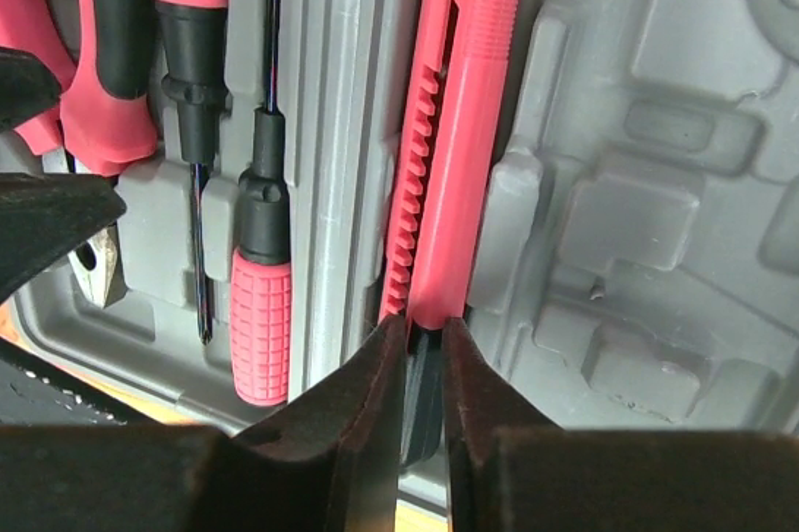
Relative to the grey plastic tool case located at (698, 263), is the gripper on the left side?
Yep
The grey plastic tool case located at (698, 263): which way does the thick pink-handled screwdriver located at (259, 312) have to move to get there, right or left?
Right
